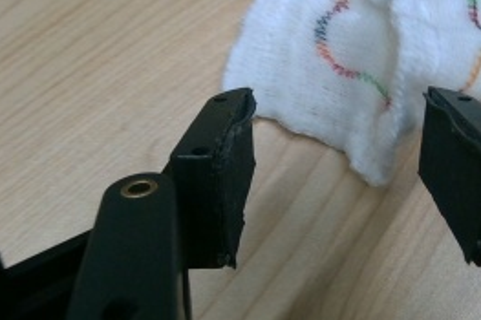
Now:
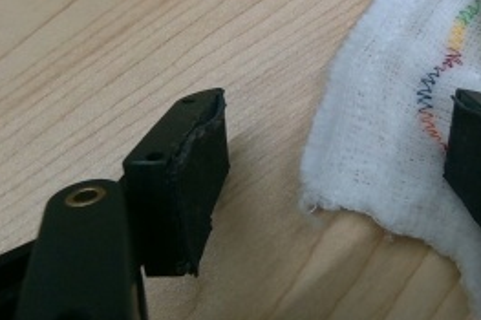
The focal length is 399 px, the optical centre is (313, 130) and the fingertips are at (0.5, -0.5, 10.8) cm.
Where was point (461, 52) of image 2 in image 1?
out of view
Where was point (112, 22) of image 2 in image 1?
[68, 2]
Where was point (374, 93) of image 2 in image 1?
[281, 33]
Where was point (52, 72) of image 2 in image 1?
[19, 43]
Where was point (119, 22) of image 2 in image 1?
[75, 1]
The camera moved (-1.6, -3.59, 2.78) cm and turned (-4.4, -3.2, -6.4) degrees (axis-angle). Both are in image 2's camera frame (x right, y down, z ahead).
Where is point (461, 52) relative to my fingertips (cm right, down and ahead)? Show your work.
In image 1: out of view, so can't triangulate
Depth ≈ 11.9 cm
Right of the camera = (x − centre x) × depth ÷ focal length = (461 − 313) × 11.9 ÷ 399 = 4.4 cm
Down from the camera = (y − centre y) × depth ÷ focal length = (52 − 130) × 11.9 ÷ 399 = -2.3 cm
From the fingertips = (right, down, depth) − fingertips = (4.4, -2.3, 11.9) − (0.5, -0.5, 10.8) = (3.9, -1.8, 1.1) cm
Would closing now pinch that exact spot? no
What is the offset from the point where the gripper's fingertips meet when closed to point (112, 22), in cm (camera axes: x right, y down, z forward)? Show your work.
In image 1: (68, 2)
Lens distortion: small
Corrected for the turn = (68, 2) rotated by (4.4, 3.2, 6.4) degrees = (108, -54)
Shift in y = -54 − 22 = -76 px
Pixels from centre = -54 − 130 = -184 px
Depth = (focal length × move down − pixels from centre × move ahead) ÷ shift = (399 × (-3.59) − (-184) × 2.78) ÷ (-76) = (-1432.41 − (-511.52)) ÷ (-76) = -920.89 ÷ (-76) = 12.1 cm
Right of the camera = (x − centre x) × depth ÷ focal length = (112 − 313) × 12.1 ÷ 399 = -6.1 cm
Down from the camera = (y − centre y) × depth ÷ focal length = (22 − 130) × 12.1 ÷ 399 = -3.3 cm
From the fingertips = (right, down, depth) − fingertips = (-6.1, -3.3, 12.1) − (0.5, -0.5, 10.8) = (-6.6, -2.8, 1.3) cm
Would closing now pinch that exact spot? no
